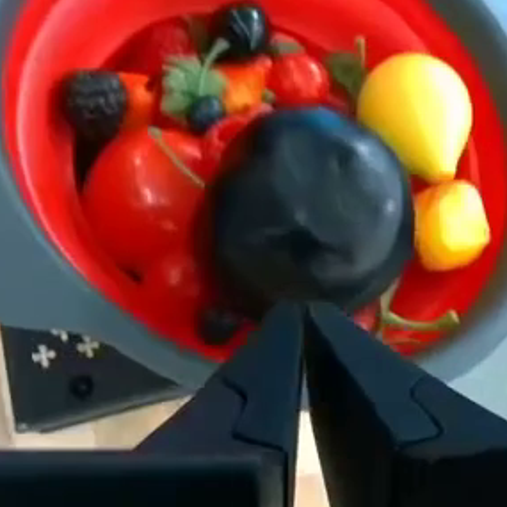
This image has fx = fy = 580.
[request] If the photo were rotated 180 degrees, which side of the yellow fruit located at 413,102 would the small dark fruit located at 219,324 be on, right or left?
[reply] right
[request] If x-coordinates increased from the right edge toward the left edge, would the yellow fruit located at 413,102 have a lower x-coordinate than the small dark fruit located at 219,324?
[reply] yes
[request] To drag a selection box from the center of the small dark fruit located at 219,324 to the center of the yellow fruit located at 413,102 in top-origin pixel coordinates, would the y displacement be negative or positive?
[reply] negative
